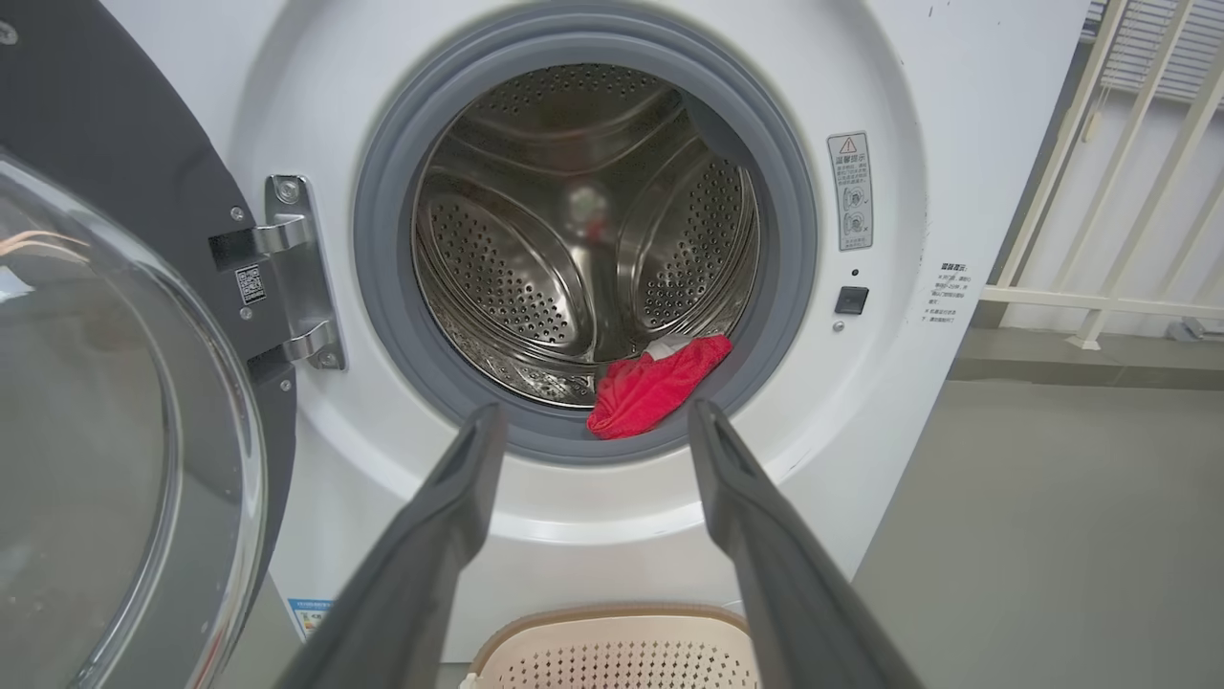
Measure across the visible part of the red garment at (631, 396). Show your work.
True size: about 14.2 cm
Edges: (591, 431), (701, 337)
Size in pixels = sqrt((701 - 591)^2 + (431 - 337)^2) = 145 px
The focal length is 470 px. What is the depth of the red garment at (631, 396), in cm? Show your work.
Depth = focal length * true size / size in pixels = 470 * 14.2 / 145 = 46.0 cm
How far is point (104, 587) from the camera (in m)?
0.21
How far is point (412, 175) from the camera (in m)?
0.31
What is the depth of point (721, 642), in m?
0.49
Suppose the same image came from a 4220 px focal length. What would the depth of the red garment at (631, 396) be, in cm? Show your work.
Depth = focal length * true size / size in pixels = 4220 * 14.2 / 145 = 413.3 cm
